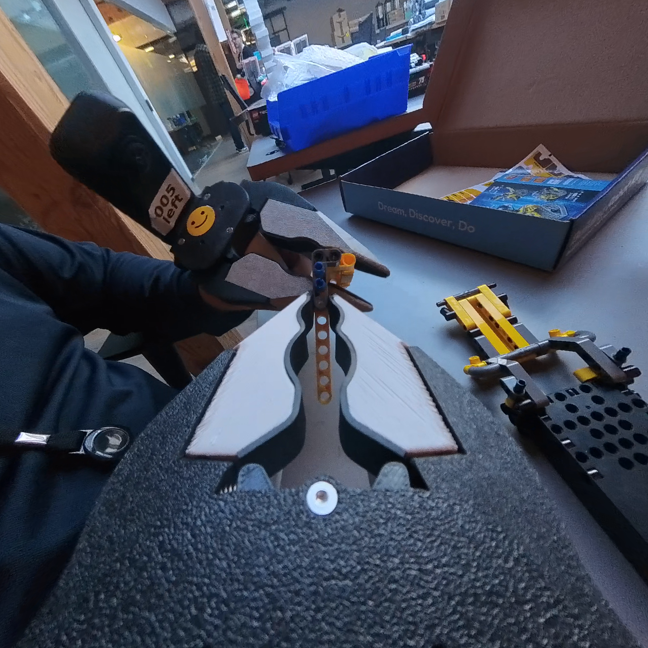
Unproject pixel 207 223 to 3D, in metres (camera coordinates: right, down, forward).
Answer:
(-0.086, -0.075, 0.203)

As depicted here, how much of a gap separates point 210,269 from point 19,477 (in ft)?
0.573

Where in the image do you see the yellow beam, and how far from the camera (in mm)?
(323,357), 150 mm

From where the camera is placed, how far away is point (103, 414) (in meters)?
0.233

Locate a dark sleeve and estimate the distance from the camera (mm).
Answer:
(70, 280), 314 mm

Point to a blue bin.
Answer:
(336, 101)

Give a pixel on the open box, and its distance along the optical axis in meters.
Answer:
(456, 221), 0.317 meters

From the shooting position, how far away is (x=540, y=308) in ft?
0.809

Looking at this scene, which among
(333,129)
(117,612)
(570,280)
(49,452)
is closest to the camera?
(117,612)

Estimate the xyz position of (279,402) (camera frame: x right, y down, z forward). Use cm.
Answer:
(-1.2, 2.2, 7.6)

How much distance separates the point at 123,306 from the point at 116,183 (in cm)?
26.5

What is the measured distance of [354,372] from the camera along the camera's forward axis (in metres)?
0.086

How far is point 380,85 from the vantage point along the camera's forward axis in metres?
0.550

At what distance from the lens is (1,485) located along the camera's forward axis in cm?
16.8

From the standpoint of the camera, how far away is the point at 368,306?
0.170 meters

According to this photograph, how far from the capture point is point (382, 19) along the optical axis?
422.9cm

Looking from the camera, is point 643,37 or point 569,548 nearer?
point 569,548

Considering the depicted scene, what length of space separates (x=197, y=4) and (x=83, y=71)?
166.8cm

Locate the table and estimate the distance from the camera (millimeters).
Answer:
(456, 266), 316 millimeters

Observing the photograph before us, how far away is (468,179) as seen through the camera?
45.4cm

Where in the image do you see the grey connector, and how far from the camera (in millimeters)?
(326, 257), 142 millimeters

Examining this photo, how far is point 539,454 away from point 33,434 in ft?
1.099

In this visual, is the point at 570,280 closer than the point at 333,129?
Yes
